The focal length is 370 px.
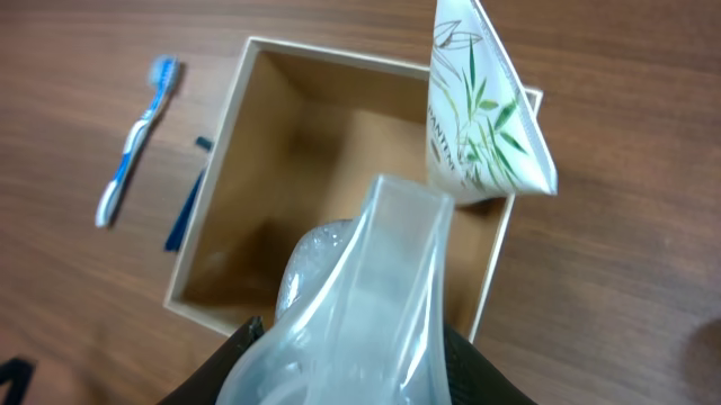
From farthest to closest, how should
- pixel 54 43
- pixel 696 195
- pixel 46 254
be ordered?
pixel 54 43 > pixel 46 254 > pixel 696 195

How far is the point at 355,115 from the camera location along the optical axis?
0.323 m

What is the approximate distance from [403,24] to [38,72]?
423 mm

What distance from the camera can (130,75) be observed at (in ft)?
1.278

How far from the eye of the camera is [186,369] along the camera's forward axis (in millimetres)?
339

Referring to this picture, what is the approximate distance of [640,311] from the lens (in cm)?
26.0

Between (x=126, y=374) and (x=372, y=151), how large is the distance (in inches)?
12.65

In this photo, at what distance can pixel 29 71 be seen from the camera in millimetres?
424

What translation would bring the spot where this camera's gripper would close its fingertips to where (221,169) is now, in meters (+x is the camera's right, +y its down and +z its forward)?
(-0.091, -0.056, 0.150)

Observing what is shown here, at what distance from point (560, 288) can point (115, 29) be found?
50.9 centimetres

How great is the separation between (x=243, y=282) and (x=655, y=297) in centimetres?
31.6

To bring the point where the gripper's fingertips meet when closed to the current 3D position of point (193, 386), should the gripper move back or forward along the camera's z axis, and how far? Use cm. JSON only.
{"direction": "back", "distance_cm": 3.6}

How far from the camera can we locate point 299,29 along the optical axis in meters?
0.348

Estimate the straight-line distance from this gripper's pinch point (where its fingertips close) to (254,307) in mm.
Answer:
207

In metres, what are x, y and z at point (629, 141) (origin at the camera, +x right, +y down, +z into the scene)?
(0.205, -0.045, 0.273)

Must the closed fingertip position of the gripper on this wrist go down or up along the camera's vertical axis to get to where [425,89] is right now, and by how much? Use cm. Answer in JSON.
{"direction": "up", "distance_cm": 10.6}

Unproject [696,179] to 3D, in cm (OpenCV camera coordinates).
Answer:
(24.5, -1.6, 26.1)

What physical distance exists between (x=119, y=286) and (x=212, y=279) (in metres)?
0.166

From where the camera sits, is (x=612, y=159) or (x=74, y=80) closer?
(x=612, y=159)

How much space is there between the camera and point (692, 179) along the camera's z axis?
261 mm

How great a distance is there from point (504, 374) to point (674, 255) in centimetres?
14.9

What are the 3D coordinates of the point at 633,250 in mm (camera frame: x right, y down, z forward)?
(203, 36, 265)

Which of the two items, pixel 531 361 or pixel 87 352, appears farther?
pixel 87 352

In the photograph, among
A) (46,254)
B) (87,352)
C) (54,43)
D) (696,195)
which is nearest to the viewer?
(696,195)

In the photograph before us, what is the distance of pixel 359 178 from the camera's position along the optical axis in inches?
12.47

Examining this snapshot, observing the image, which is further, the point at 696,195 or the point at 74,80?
the point at 74,80

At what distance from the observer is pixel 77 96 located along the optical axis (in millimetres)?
404
